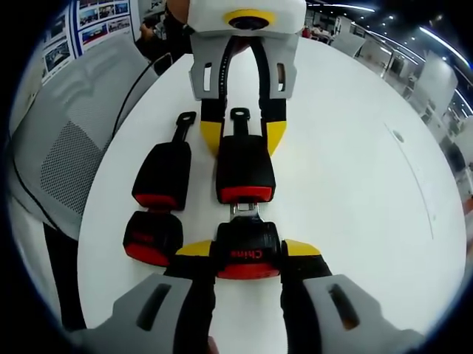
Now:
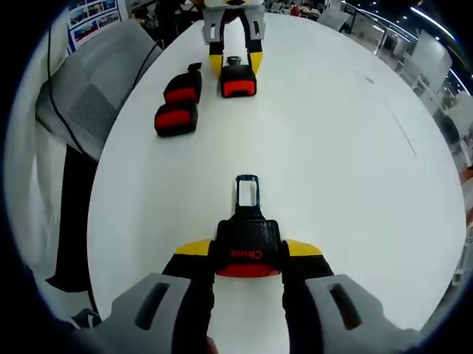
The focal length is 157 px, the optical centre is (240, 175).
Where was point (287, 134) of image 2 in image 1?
hidden
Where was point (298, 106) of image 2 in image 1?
[330, 217]
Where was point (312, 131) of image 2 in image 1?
[341, 262]
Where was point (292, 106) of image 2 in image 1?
[323, 219]
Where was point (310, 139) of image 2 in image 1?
hidden
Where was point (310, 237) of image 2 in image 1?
out of view
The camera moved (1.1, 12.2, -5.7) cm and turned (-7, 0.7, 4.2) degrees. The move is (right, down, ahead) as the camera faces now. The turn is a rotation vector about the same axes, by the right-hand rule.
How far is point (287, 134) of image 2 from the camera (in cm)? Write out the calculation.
Same point in image 1: hidden, so can't triangulate
Estimated depth ≈ 17.9 cm
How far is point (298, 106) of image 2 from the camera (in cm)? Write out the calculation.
Same point in image 1: (330, 217)
Lens distortion: too large to triangulate
Estimated depth ≈ 20.4 cm
